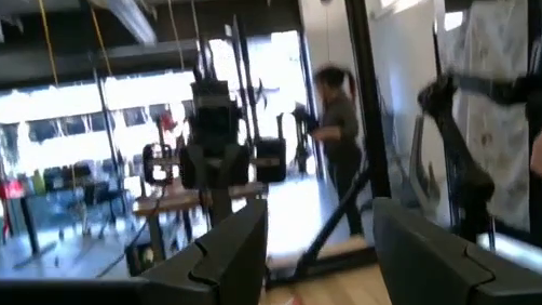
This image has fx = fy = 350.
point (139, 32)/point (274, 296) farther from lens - point (139, 32)
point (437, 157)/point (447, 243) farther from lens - point (437, 157)
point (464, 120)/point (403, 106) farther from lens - point (403, 106)
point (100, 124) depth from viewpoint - 4.10 meters
